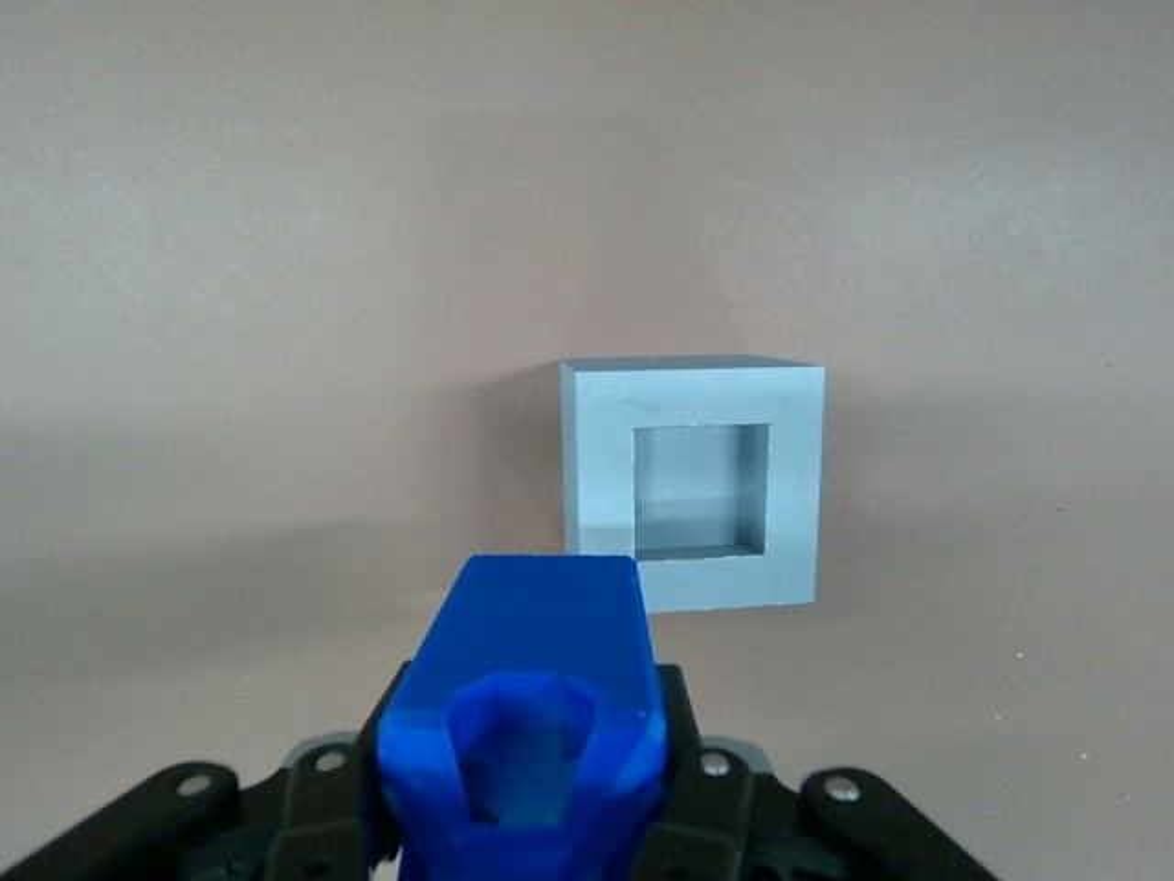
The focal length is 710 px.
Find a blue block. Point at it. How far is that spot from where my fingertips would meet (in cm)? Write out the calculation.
Where the fingertips would meet: pixel (551, 684), depth ≈ 15.5 cm
Blue block: pixel (520, 747), depth ≈ 12.1 cm
Ahead = object depth − fingertip depth = 12.1 − 15.5 = -3.4 cm
Right of the fingertips ≈ -0.3 cm
Down from the fingertips ≈ -0.1 cm
Total distance = √(ahead² + right² + down²) = √((-3.4)² + (-0.3)² + (-0.1)²) = 3.4 cm
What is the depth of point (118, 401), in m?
0.298
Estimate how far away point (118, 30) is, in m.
0.275
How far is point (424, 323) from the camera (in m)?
0.308
